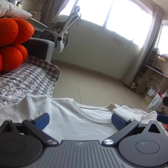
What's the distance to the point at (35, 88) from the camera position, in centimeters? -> around 34.0 cm
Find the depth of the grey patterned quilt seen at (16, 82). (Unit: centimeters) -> around 27.5 cm
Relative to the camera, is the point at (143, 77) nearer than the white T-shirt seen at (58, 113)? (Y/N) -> N
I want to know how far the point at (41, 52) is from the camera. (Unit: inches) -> around 19.4 in
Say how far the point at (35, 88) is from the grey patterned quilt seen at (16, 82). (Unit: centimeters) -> around 8.4 cm
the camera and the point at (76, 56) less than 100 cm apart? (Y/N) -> N
